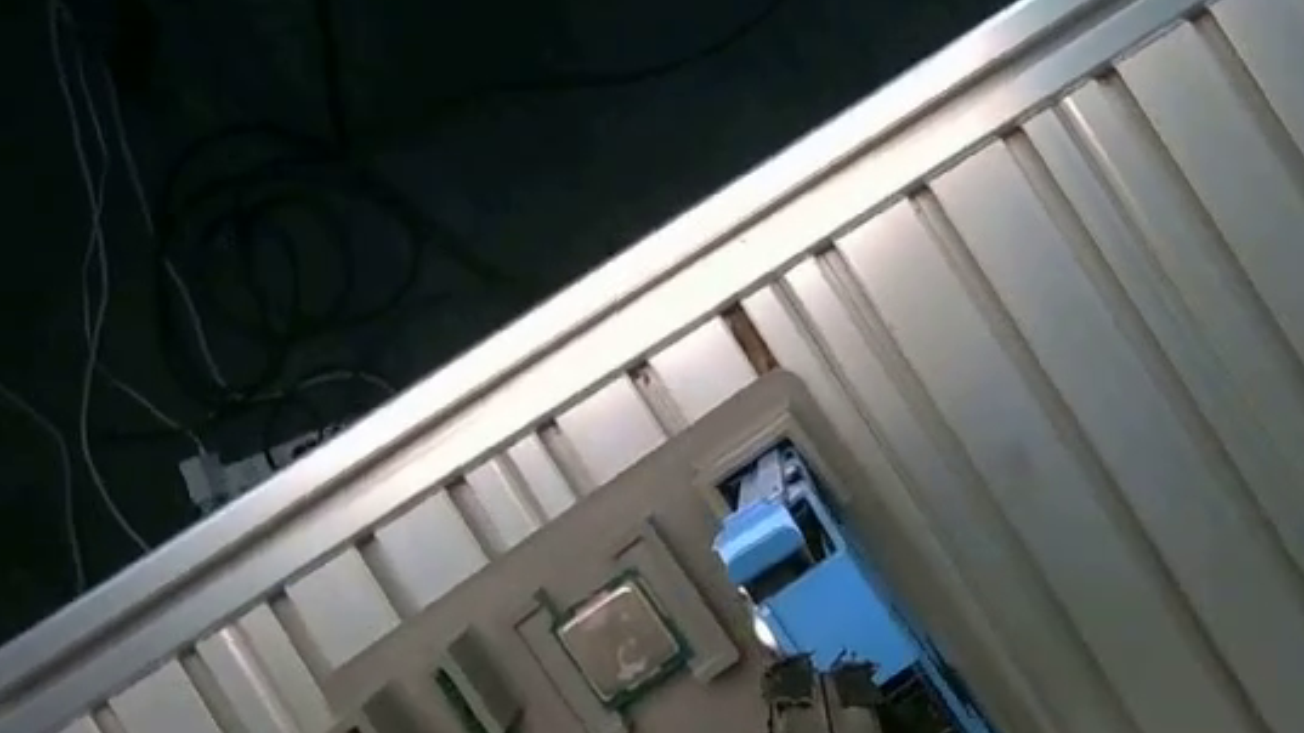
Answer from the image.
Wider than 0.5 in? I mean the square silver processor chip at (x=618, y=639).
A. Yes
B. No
A
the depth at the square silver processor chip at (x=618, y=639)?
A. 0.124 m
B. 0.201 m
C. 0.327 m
C
